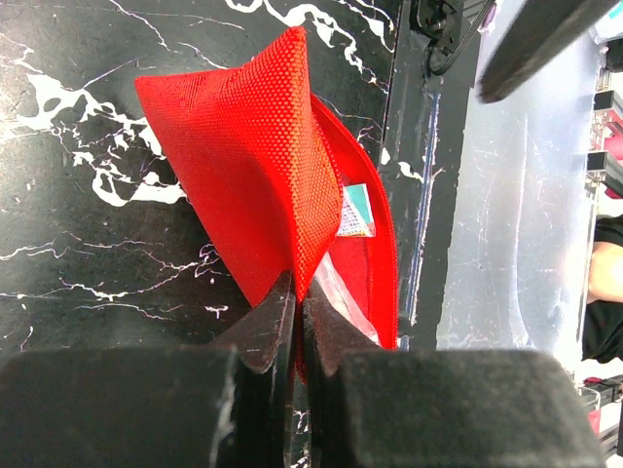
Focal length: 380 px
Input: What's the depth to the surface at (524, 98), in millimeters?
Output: 501 millimeters
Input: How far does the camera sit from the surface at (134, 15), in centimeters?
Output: 21.1 centimeters
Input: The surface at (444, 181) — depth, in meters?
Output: 0.397 meters
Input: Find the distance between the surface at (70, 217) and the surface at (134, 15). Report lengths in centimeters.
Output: 11.8 centimeters
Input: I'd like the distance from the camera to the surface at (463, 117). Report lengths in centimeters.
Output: 41.3 centimeters
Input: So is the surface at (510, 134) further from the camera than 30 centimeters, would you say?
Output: yes
